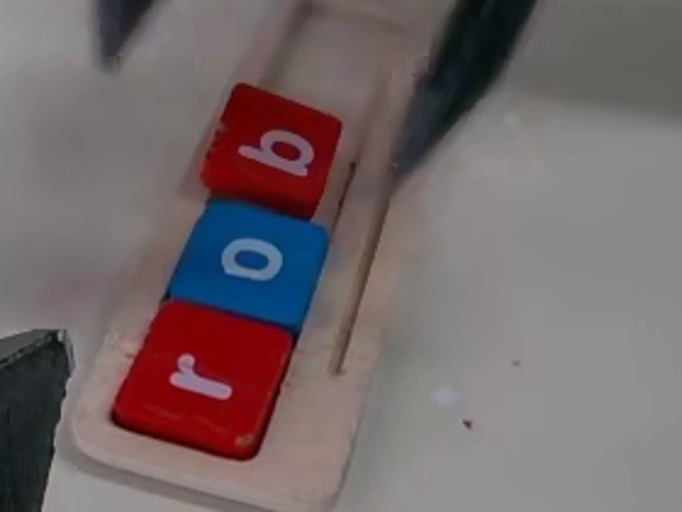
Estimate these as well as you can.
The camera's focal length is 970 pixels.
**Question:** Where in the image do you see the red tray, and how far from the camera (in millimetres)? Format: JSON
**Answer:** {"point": null, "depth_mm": null}

